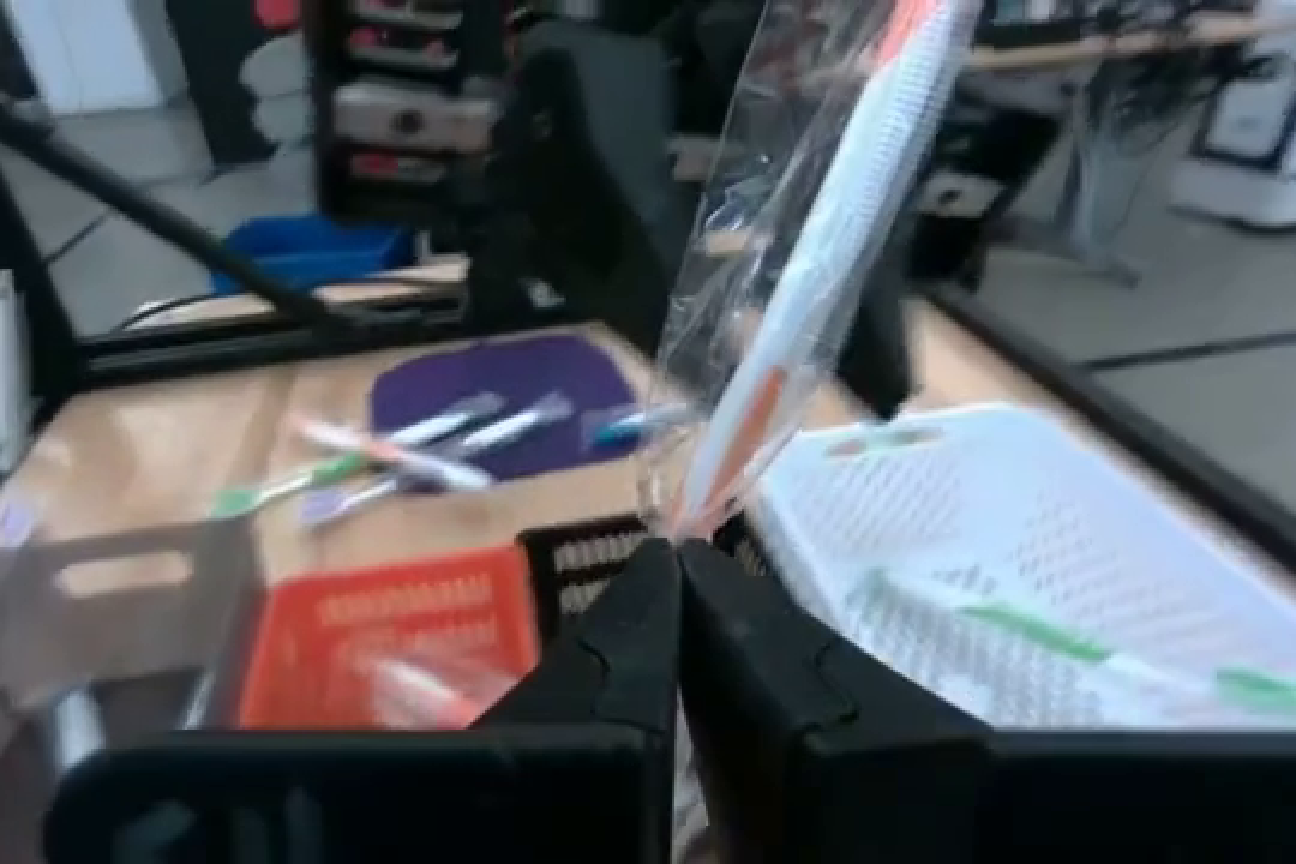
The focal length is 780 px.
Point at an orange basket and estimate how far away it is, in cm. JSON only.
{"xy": [450, 603], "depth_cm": 35.9}
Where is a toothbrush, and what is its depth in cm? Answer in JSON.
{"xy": [1254, 692], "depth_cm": 26.7}
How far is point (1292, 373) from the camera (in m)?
2.105
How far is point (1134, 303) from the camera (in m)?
2.522
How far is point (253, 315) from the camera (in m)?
0.689
